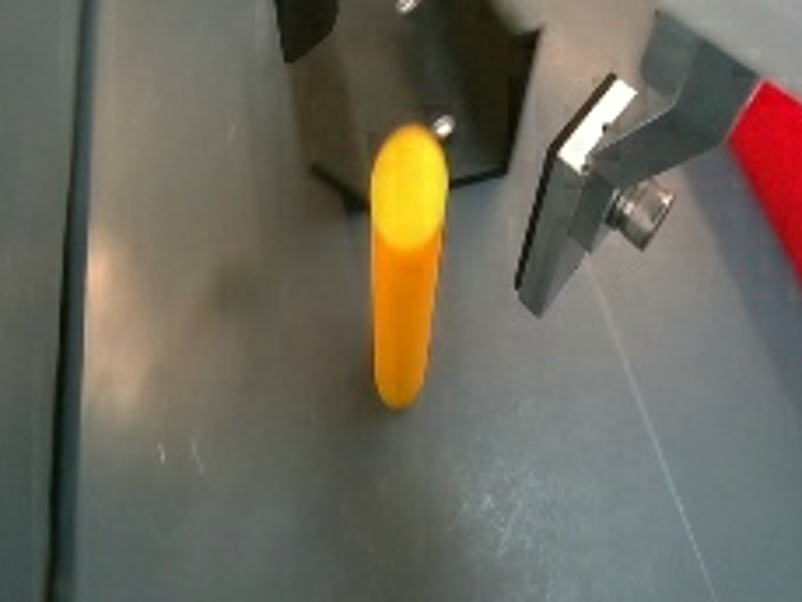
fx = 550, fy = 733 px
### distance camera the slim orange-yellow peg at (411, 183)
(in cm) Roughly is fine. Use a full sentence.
In camera coordinates, the slim orange-yellow peg at (411, 183) has a depth of 16 cm.

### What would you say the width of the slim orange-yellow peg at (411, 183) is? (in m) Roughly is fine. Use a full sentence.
The span of the slim orange-yellow peg at (411, 183) from edge to edge is 0.02 m.

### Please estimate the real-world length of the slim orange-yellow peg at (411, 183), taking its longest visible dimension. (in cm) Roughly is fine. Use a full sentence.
A ruler laid along the slim orange-yellow peg at (411, 183) would read about 10 cm.

